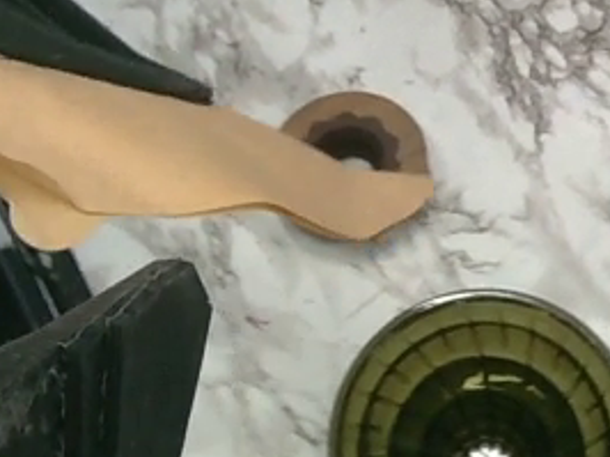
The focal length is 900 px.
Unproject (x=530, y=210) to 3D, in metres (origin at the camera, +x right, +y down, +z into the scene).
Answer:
(0.141, -0.011, 0.552)

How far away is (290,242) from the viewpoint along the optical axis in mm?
575

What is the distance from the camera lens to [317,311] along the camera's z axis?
21.80 inches

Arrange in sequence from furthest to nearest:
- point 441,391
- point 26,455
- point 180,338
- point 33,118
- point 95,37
point 441,391 → point 95,37 → point 33,118 → point 180,338 → point 26,455

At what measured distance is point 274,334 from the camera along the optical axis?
21.78 inches

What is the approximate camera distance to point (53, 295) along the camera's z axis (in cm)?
59.5

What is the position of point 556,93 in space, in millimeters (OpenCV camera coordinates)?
(167, -90, 580)

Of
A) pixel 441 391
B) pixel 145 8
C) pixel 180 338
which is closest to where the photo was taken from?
pixel 180 338

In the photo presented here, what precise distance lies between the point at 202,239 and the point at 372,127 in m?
0.128

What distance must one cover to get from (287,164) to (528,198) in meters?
0.353

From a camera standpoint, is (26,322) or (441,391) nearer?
(441,391)

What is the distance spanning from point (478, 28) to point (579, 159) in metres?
0.123

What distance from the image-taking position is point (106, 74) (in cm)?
24.6

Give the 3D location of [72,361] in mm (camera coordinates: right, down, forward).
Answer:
(-25, 15, 107)

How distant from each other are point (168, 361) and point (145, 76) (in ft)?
0.421

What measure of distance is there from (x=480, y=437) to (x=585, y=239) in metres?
0.212

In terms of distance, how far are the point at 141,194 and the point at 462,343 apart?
6.73 inches

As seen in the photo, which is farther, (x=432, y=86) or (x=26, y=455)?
(x=432, y=86)

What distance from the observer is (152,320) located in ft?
0.431

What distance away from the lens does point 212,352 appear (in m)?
0.557

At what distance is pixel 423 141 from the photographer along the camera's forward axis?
55.6 centimetres

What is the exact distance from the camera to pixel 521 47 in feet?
1.966

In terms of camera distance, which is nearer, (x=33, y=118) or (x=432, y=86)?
(x=33, y=118)
